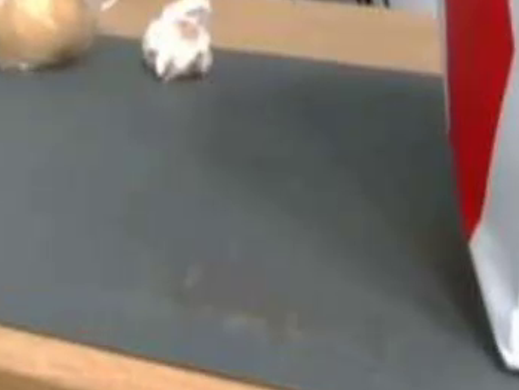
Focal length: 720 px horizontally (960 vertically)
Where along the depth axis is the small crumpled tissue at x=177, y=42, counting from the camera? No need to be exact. about 22 inches
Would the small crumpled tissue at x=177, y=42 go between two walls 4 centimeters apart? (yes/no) no
